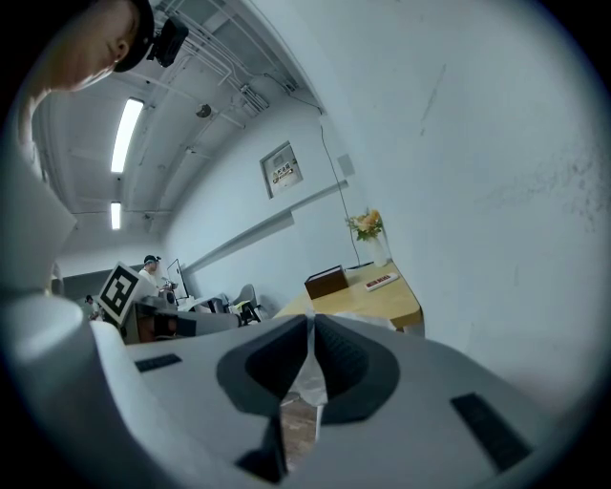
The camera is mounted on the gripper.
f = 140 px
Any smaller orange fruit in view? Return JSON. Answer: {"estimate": false}
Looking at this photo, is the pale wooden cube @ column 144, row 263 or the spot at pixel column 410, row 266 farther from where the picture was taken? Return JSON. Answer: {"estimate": null}
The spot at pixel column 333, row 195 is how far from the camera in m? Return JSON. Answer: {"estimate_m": 1.35}
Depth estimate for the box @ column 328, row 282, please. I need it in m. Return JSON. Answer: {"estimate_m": 0.69}
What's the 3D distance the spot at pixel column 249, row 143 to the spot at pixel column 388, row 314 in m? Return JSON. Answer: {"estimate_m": 2.33}
